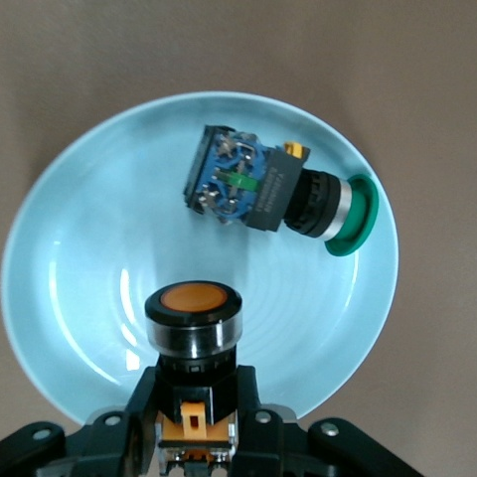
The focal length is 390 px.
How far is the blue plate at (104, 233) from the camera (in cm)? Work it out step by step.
Real size ≈ 17.7 cm
Edges: (3, 261), (396, 250)
Size in pixels = √((396 − 3)² + (261 − 250)²) = 393 px
Distance from the camera = focal length × real size ÷ size in pixels = 390 × 17.7 ÷ 393 = 17.6 cm
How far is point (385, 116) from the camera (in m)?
0.19
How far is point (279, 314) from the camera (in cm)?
21.4
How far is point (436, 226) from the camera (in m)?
0.21
